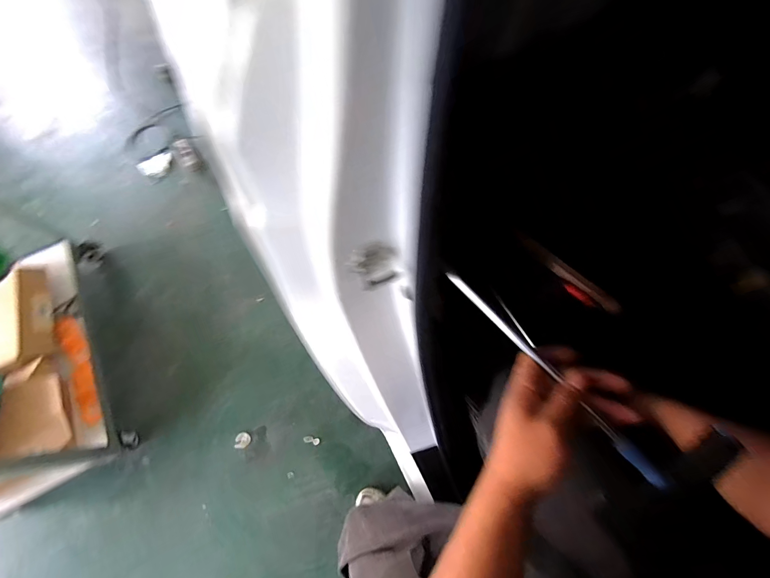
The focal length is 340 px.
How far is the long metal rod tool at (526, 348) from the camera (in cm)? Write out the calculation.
Edges: (450, 271), (665, 487)
Real span across the line of sight ≈ 31.6 cm
Span in pixels = √((665 − 450)² + (487 − 271)²) = 305 px
Distance = focal length × real span ÷ span in pixels = 340 × 31.6 ÷ 305 = 35.2 cm
